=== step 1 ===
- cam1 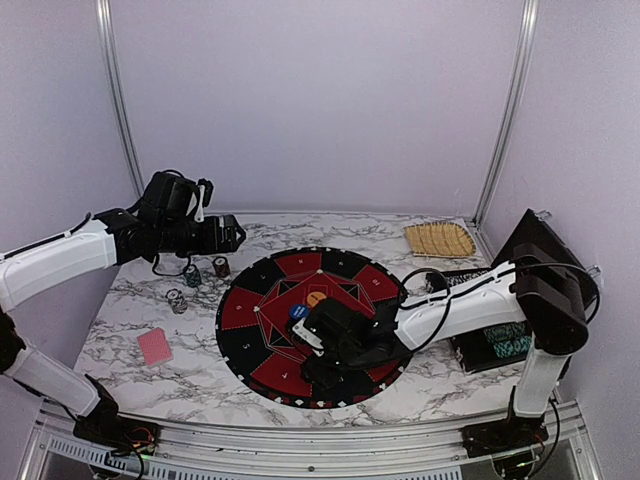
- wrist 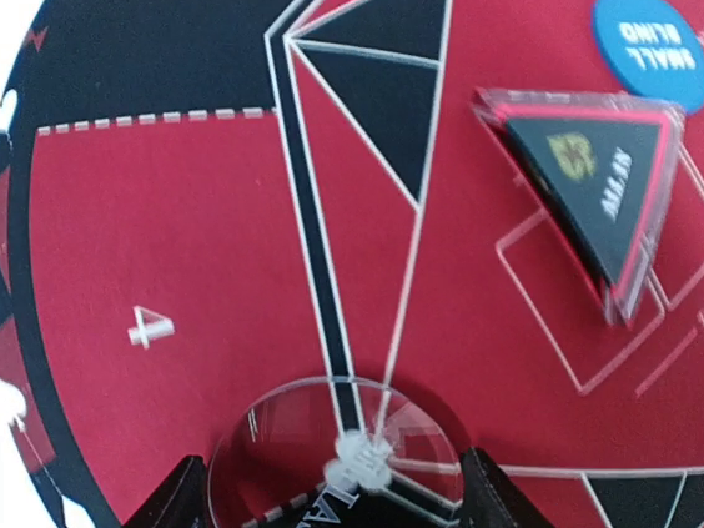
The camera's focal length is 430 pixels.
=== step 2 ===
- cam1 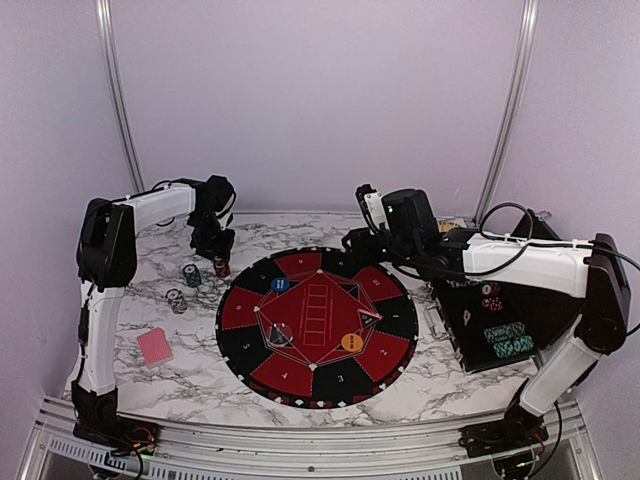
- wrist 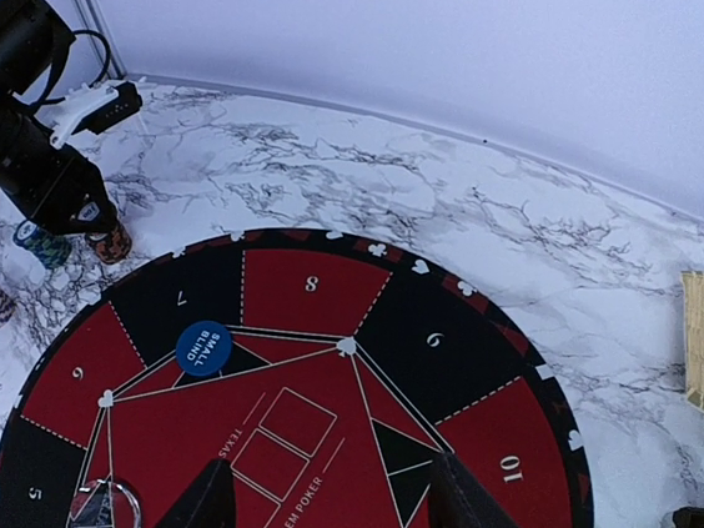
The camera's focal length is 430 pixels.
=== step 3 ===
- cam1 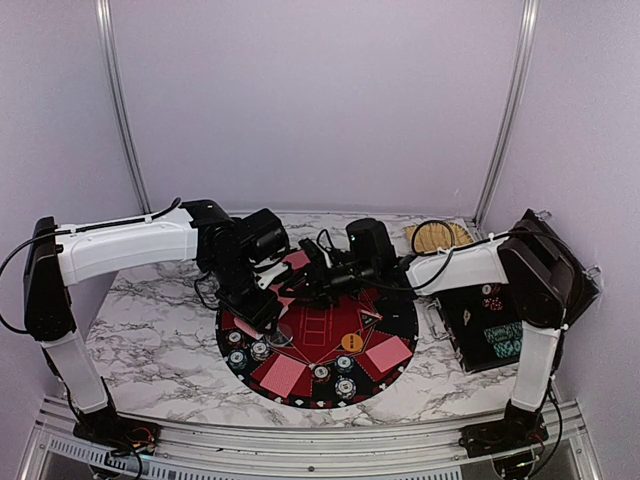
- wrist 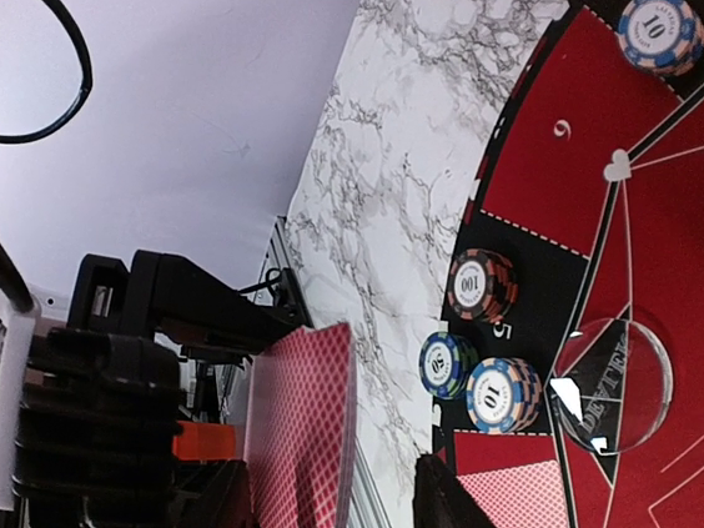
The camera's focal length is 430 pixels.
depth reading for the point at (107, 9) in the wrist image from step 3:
42 centimeters
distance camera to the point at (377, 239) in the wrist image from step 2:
39 centimeters
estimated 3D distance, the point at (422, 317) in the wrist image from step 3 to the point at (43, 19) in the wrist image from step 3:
58 centimeters
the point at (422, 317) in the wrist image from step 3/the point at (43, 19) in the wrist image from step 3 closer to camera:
the point at (422, 317) in the wrist image from step 3
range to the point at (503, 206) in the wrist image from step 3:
24 centimeters
